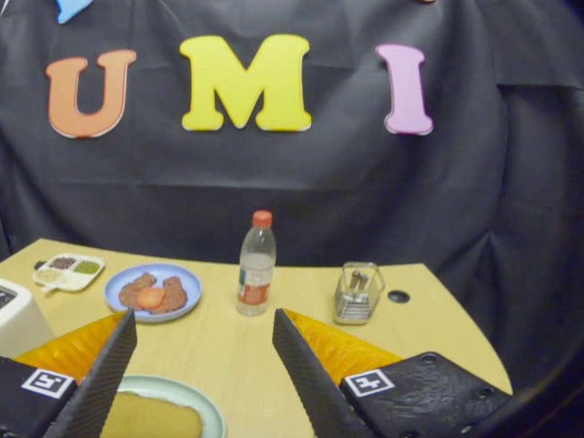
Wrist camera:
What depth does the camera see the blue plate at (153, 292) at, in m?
0.514 meters
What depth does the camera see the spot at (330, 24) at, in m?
0.654 meters
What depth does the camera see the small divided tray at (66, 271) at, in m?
0.515 meters
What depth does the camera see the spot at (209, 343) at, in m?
0.439 meters
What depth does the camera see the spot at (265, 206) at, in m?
0.813 meters
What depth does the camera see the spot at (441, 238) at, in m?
0.921 meters
